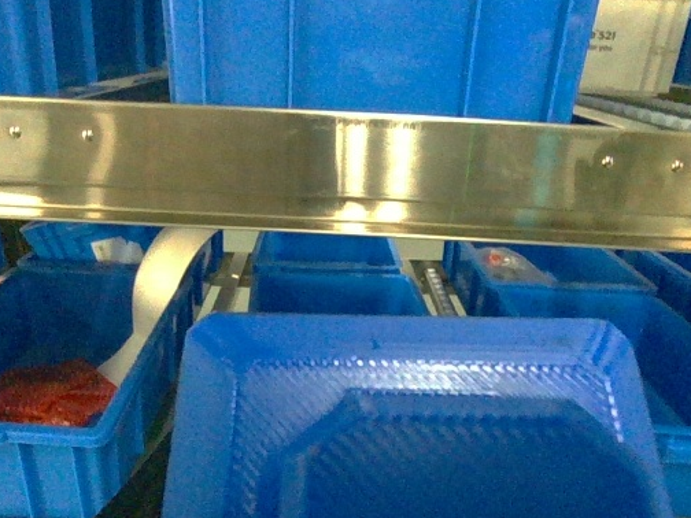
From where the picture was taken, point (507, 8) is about 0.407 m away.
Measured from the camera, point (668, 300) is 1.268 m away.
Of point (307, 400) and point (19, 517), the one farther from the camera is point (19, 517).
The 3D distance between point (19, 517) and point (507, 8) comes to 0.778 m.
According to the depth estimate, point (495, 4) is 0.405 m from the camera.
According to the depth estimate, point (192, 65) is 0.410 m from the camera.
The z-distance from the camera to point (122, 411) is 0.680 m.
